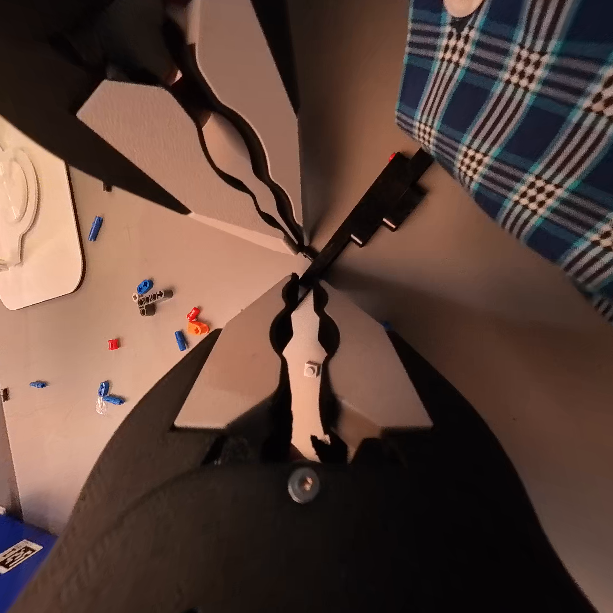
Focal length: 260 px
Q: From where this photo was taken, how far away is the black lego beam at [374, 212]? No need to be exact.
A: About 5 in.
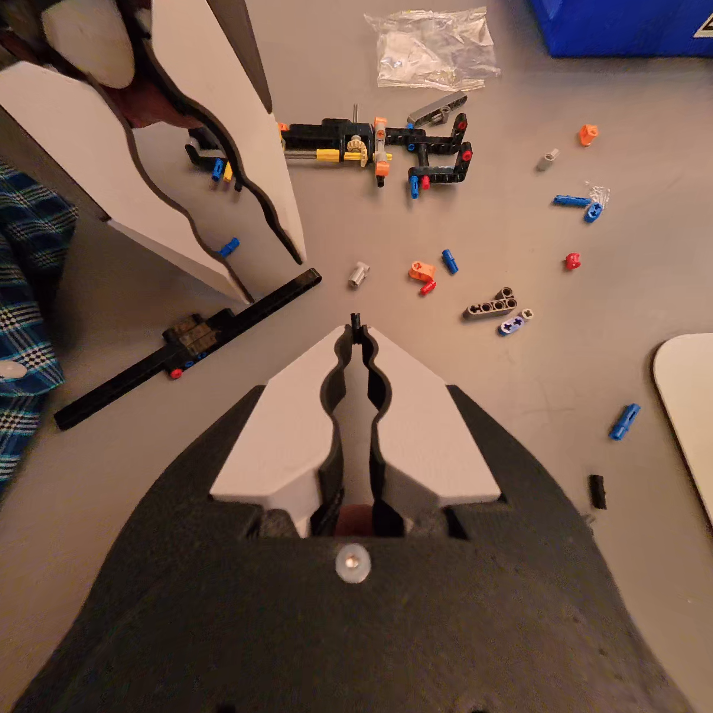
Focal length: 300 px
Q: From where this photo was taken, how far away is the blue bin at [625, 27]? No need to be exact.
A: About 10 in.
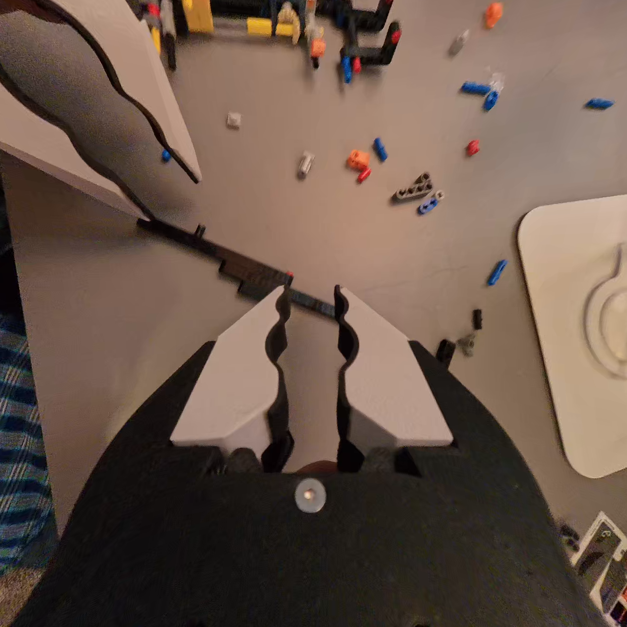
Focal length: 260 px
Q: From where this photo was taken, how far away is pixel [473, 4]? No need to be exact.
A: About 9 in.
